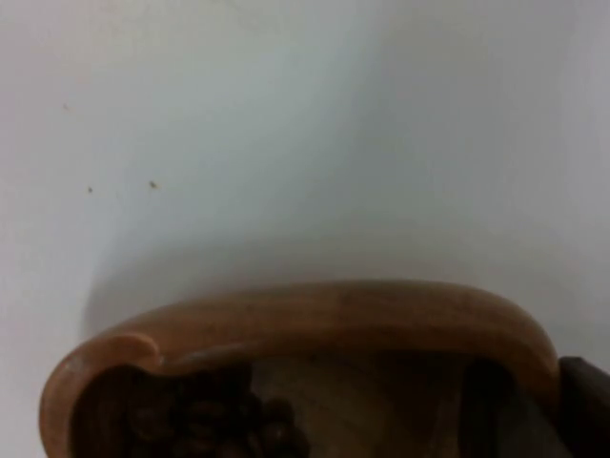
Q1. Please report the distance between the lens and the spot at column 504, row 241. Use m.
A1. Approximately 0.133 metres.

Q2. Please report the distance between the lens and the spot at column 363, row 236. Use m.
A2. Approximately 0.130 metres.

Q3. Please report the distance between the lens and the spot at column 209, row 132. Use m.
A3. Approximately 0.126 metres.

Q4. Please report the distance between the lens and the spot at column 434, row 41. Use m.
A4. Approximately 0.128 metres.

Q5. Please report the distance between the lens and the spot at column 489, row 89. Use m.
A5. Approximately 0.130 metres.

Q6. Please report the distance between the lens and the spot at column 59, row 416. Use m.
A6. Approximately 0.104 metres.

